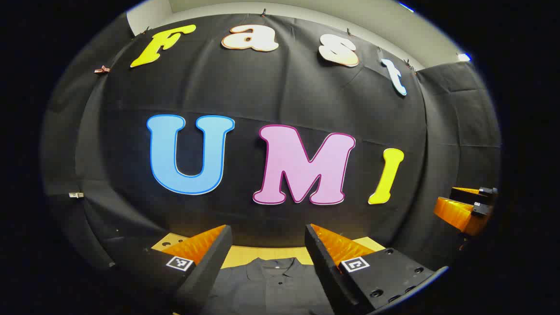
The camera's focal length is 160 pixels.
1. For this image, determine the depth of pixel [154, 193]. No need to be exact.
464mm
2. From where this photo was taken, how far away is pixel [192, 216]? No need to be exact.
517mm
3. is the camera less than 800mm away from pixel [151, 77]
yep
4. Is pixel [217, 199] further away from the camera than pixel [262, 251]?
nope
